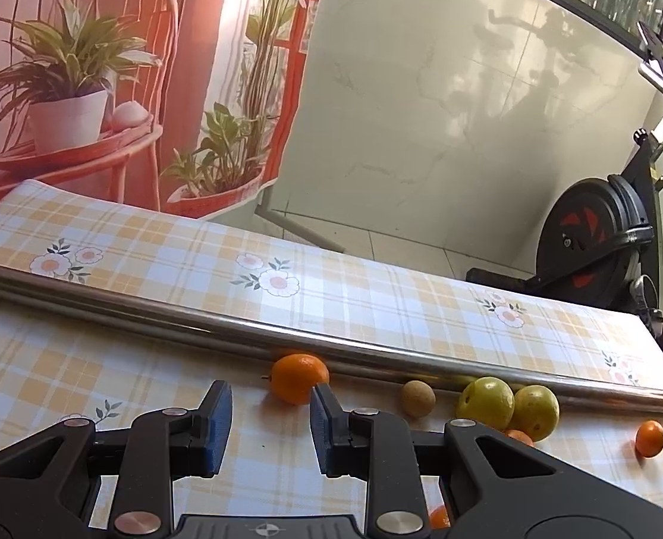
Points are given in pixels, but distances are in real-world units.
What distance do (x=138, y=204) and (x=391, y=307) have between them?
558 mm

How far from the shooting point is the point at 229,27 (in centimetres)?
75.7

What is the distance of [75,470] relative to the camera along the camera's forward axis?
2.67 inches

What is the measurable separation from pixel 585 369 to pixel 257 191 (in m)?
0.93

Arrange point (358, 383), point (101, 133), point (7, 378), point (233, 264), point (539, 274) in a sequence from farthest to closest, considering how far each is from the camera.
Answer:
point (539, 274)
point (101, 133)
point (233, 264)
point (358, 383)
point (7, 378)

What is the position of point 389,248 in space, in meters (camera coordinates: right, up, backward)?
(0.196, 0.070, -1.506)

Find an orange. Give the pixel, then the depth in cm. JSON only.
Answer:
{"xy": [298, 377], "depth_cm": 29.2}

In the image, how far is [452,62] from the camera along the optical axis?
123.8 centimetres

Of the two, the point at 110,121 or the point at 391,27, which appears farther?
the point at 391,27

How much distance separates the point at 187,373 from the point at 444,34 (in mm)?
1268

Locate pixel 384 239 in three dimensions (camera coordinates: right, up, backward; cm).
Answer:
(18.4, 10.4, -154.2)

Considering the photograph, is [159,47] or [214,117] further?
[214,117]

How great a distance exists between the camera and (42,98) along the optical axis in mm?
480

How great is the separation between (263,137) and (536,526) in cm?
109.0

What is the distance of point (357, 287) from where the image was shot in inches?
17.48

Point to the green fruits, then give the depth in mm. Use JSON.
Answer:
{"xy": [486, 403], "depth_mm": 307}

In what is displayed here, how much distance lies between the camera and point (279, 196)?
143.4 cm

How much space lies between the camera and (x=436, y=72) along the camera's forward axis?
125.3 cm

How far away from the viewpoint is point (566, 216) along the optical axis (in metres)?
1.33

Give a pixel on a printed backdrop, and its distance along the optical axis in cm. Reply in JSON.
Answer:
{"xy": [39, 63], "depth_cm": 44.8}
